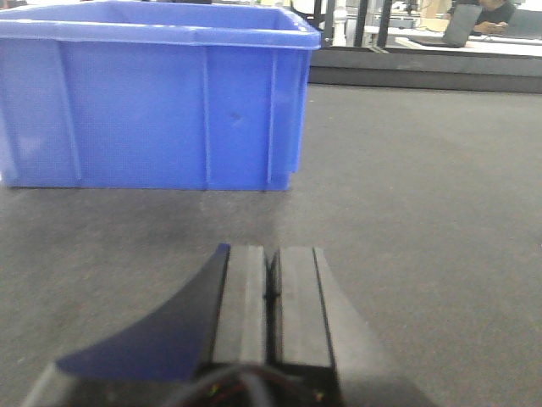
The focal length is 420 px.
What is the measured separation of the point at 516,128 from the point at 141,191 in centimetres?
67.8

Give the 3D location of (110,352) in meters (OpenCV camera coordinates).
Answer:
(-0.025, 0.027, 0.069)

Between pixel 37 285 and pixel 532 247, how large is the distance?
432mm

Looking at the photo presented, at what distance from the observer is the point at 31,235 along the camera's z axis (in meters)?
0.371

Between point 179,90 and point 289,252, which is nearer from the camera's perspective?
point 289,252

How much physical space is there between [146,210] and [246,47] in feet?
0.610

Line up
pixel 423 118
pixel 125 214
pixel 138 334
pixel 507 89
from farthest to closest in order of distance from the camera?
pixel 507 89, pixel 423 118, pixel 125 214, pixel 138 334

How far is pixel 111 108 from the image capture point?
0.407 metres

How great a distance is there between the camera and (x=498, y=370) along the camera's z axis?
0.261 meters

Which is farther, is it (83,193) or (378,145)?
(378,145)

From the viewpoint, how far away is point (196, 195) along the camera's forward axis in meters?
0.453

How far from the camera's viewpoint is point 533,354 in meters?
0.276

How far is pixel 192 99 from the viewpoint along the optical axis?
1.338 feet

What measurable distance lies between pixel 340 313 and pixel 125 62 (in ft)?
1.167

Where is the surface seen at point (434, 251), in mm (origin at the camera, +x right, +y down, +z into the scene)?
(158, 60, 383)

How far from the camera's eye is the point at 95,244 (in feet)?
1.189

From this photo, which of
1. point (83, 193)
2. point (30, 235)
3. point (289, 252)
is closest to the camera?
point (289, 252)

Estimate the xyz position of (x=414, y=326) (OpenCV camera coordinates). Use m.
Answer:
(0.107, 0.099, 0.293)

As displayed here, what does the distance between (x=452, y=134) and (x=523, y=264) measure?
1.269ft

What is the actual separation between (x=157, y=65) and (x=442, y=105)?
0.690 metres

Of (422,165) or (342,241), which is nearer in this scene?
(342,241)

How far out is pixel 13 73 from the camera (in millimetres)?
382

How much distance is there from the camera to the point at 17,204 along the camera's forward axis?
419 mm
